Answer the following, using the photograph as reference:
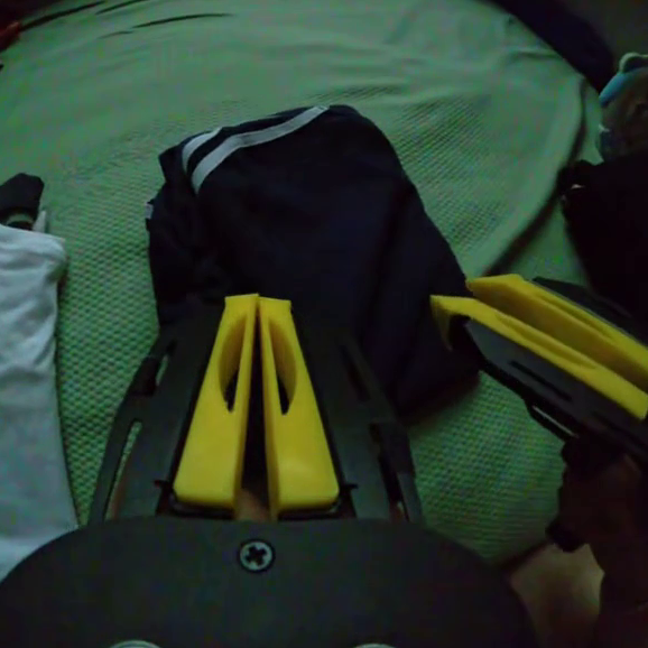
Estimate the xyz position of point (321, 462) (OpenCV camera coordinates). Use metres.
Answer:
(0.000, 0.032, 0.071)

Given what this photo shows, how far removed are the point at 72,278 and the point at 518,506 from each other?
17.66 inches

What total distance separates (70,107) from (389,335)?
484 mm

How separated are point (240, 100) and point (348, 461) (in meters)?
0.381

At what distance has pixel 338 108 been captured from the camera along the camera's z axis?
0.272 m

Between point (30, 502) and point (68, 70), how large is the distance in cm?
61.0

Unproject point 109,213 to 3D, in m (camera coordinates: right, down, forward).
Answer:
(-0.189, -0.101, 0.228)

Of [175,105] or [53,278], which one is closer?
[53,278]

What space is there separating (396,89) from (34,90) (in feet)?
1.860

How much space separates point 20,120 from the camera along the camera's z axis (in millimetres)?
250

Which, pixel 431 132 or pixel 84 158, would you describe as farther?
pixel 431 132

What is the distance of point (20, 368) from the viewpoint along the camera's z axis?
154mm

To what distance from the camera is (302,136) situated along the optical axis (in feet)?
0.812

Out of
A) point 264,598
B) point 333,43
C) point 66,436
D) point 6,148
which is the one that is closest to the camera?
point 264,598

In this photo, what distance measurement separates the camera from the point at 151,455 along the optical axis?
6.2 centimetres

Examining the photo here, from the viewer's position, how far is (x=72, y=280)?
0.666ft

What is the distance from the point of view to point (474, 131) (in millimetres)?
360

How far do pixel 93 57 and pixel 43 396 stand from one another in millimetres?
542

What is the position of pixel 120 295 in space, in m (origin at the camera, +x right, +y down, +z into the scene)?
(-0.158, -0.023, 0.212)

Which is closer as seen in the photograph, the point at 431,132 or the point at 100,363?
the point at 100,363

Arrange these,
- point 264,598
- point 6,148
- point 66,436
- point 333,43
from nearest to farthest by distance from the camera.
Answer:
1. point 264,598
2. point 66,436
3. point 6,148
4. point 333,43

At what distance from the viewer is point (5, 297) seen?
154 millimetres

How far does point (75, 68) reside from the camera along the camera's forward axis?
293 mm
